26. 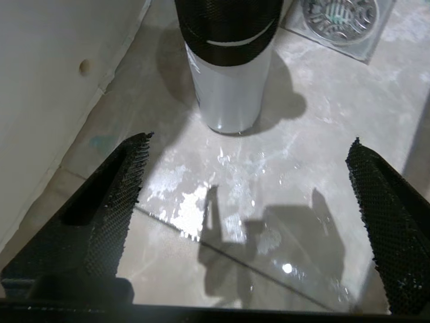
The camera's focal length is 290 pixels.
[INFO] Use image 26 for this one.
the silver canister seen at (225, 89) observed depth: 19.9 centimetres
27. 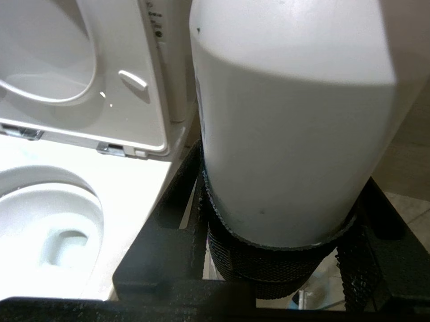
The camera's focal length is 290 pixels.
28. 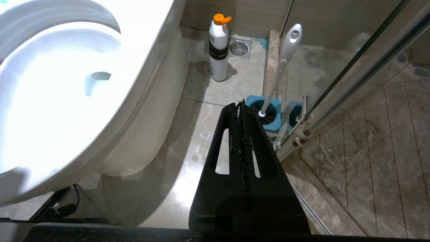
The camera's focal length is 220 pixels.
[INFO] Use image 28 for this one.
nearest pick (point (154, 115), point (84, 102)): Point (84, 102)
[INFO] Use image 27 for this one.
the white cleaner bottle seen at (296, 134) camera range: 5.3 centimetres
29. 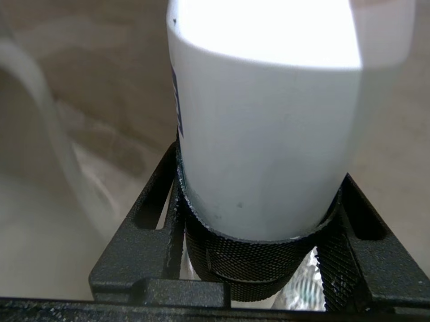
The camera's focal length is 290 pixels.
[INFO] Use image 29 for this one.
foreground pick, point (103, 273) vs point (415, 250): Point (103, 273)
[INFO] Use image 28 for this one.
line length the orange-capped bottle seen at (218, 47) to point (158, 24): 31.4 centimetres
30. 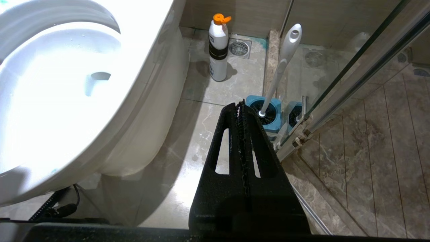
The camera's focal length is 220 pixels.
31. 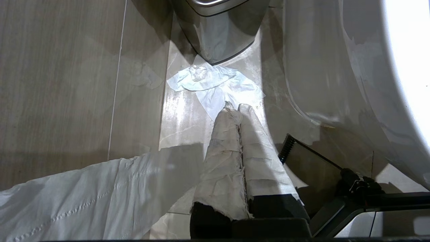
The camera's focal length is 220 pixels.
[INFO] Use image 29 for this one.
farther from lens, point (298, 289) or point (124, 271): Point (298, 289)
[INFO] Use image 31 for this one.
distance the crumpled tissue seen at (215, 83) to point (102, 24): 36.7 centimetres
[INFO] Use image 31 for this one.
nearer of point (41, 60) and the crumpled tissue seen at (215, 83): Point (41, 60)
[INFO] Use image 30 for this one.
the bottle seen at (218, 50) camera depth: 71.3 centimetres
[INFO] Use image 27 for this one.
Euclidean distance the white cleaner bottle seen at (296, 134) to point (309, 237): 3.9 centimetres
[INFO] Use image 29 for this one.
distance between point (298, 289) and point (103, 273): 33.1 centimetres
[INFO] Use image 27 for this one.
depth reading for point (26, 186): 61.3 centimetres
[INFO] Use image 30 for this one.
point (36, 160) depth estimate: 31.0 centimetres
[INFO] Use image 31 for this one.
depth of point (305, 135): 64.0 centimetres
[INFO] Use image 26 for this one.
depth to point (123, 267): 26.7 centimetres
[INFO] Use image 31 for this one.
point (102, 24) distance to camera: 30.0 centimetres
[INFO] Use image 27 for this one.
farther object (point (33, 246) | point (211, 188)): Point (33, 246)
